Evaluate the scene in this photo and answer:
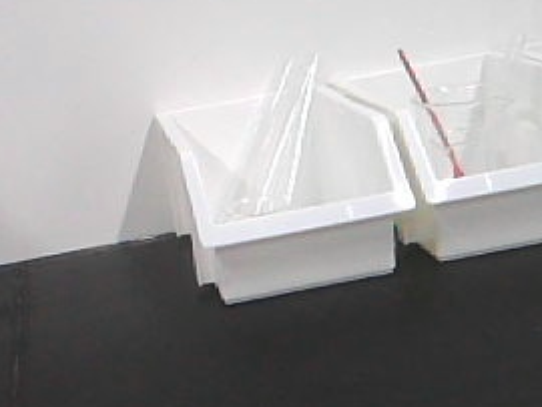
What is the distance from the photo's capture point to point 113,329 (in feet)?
2.246

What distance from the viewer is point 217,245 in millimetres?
664

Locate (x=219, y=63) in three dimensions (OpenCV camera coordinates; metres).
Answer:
(-0.045, -0.122, 0.867)

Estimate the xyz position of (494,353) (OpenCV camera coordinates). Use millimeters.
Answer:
(126, 86, 583)

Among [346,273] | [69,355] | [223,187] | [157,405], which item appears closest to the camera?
[157,405]

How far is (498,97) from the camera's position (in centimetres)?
87.9

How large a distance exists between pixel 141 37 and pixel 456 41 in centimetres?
28.2

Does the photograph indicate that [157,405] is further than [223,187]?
No

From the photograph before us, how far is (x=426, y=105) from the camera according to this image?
2.929 ft

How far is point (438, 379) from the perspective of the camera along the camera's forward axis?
1.840 ft

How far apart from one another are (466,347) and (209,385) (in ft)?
0.496

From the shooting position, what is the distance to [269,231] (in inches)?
26.46

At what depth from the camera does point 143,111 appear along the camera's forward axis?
86.2cm

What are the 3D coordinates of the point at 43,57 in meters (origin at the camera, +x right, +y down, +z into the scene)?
(-0.193, -0.125, 0.830)

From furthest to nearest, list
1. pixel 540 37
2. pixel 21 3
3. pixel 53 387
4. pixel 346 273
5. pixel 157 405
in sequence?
1. pixel 540 37
2. pixel 21 3
3. pixel 346 273
4. pixel 53 387
5. pixel 157 405

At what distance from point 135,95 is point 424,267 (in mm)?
297

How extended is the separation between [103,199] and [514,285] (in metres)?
0.370

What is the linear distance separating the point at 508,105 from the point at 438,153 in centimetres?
7.0

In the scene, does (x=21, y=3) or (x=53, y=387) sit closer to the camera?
(x=53, y=387)

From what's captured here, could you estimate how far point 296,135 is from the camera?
871 mm

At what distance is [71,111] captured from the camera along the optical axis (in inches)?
33.34

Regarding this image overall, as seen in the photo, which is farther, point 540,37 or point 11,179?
point 540,37

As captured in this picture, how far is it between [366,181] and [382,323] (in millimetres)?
137
